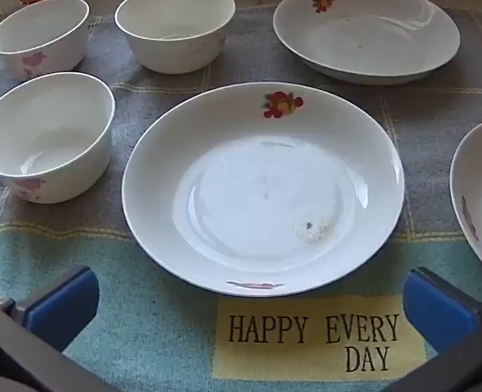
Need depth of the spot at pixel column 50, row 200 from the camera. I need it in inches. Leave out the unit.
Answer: 12.5
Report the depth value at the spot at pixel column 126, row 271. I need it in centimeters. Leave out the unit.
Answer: 29.4
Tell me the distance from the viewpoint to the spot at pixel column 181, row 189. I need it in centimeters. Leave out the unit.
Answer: 32.4
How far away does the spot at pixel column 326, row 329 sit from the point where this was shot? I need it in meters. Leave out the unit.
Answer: 0.261
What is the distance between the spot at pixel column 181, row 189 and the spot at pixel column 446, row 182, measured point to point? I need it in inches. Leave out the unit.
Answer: 7.5
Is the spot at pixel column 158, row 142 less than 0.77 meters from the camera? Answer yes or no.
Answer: Yes
